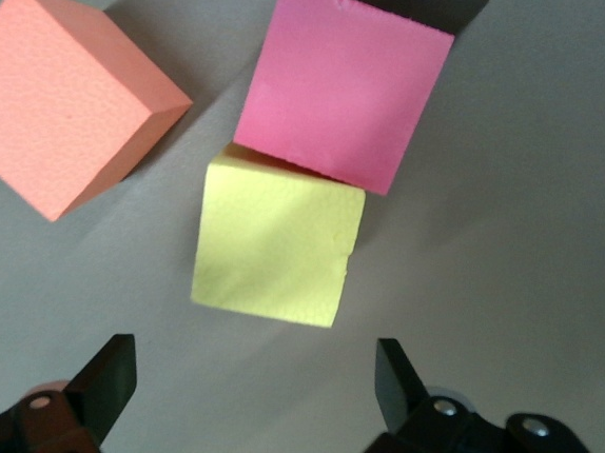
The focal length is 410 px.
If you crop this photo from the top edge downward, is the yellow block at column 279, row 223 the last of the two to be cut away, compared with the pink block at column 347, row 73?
yes

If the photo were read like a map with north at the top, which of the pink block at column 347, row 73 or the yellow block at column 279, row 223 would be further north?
the pink block

